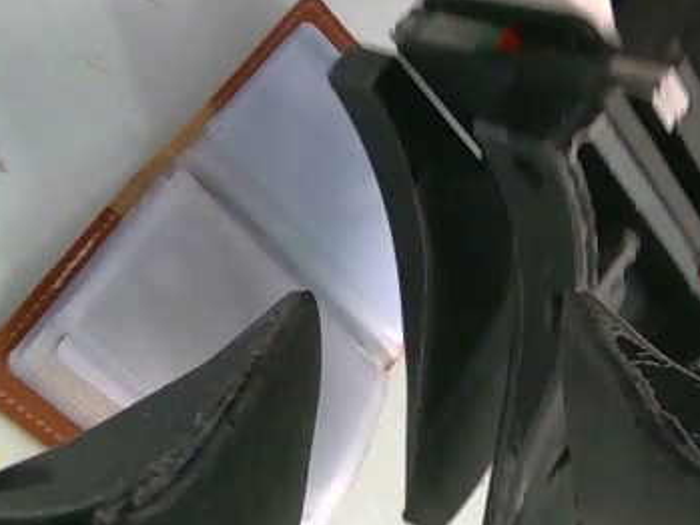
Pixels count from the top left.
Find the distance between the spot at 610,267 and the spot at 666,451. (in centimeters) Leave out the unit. 8.7
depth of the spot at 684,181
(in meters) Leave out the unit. 0.163
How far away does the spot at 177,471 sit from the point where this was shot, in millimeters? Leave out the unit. 78
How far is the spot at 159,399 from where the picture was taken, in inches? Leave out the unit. 4.0
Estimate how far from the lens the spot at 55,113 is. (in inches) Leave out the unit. 9.3
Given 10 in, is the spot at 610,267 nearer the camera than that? yes
